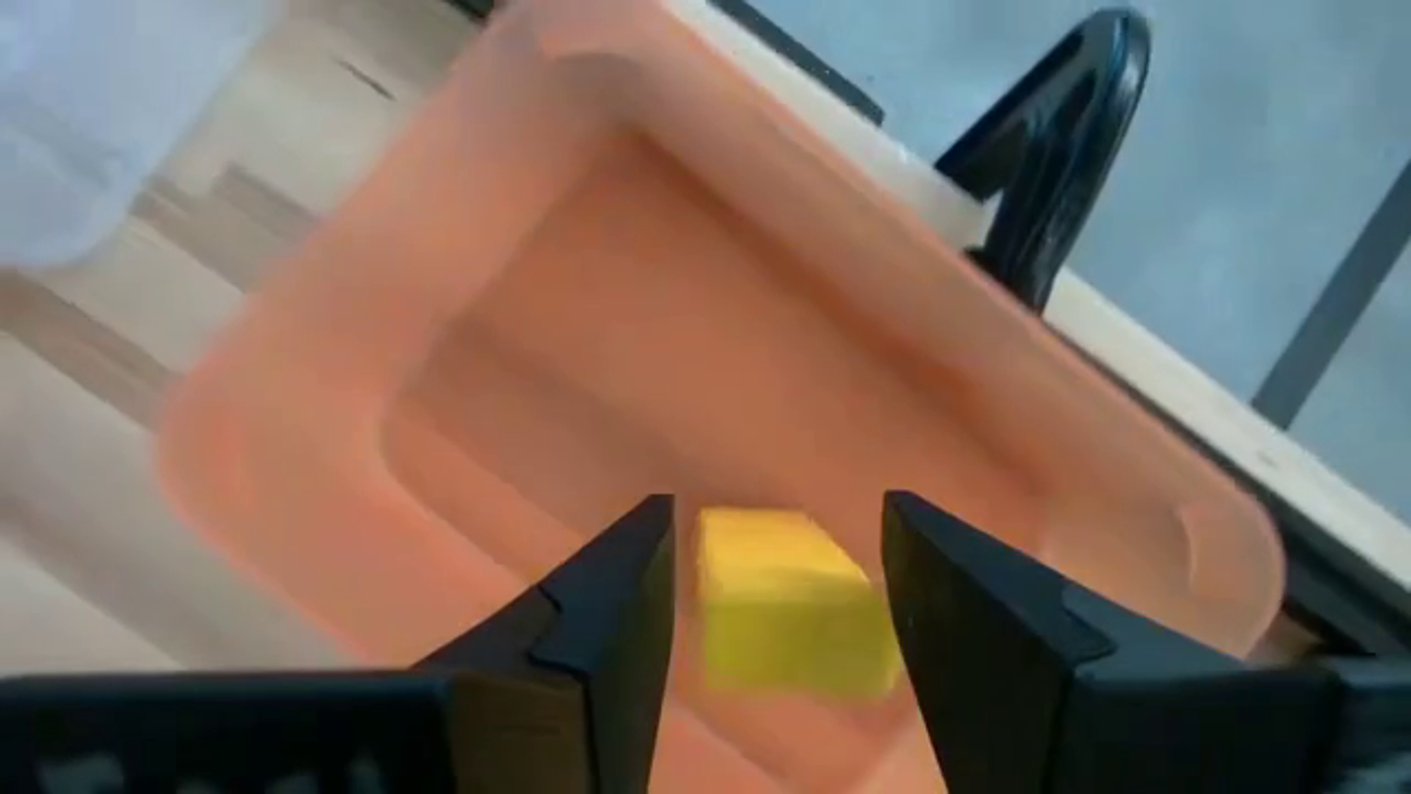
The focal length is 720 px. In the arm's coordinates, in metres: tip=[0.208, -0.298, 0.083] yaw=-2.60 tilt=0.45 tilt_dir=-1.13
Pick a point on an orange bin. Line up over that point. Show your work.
Orange bin: at (633, 296)
Where the gripper would land: (741, 492)
Error right in the image ≈ -0.030 m
Error up in the image ≈ 0.054 m
Image right, in the arm's axes = (cos(yaw), sin(yaw)) = (cos(-2.60), sin(-2.60)) = (-0.857, -0.516)
Image up, in the arm's axes = (-sin(yaw), cos(yaw)) = (0.516, -0.857)
Move = error right · image right + error up · image up = -0.030 · (-0.857, -0.516) + 0.054 · (0.516, -0.857) = (0.054, -0.031) m
Target = tip + move = (0.208, -0.298) + (0.054, -0.031) = (0.262, -0.329) m
Distance to move = √(0.054² + (-0.031)²) = 0.062 m
Lined up before the move (within 0.02 m)? 0.062 ≥ 0.02, so no
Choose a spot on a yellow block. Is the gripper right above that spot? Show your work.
Yellow block: at (796, 620)
Where the gripper would land: (741, 492)
Error right in the image ≈ 0.001 m
Error up in the image ≈ -0.014 m
Image right, in the arm's axes = (cos(yaw), sin(yaw)) = (cos(-2.60), sin(-2.60)) = (-0.857, -0.516)
Image up, in the arm's axes = (-sin(yaw), cos(yaw)) = (0.516, -0.857)
Move = error right · image right + error up · image up = 0.001 · (-0.857, -0.516) + (-0.014) · (0.516, -0.857) = (-0.008, 0.011) m
Target = tip + move = (0.208, -0.298) + (-0.008, 0.011) = (0.200, -0.287) m
Distance to move = √((-0.008)² + 0.011²) = 0.014 m
Lined up (within 0.02 m)? 0.014 < 0.02, so yes
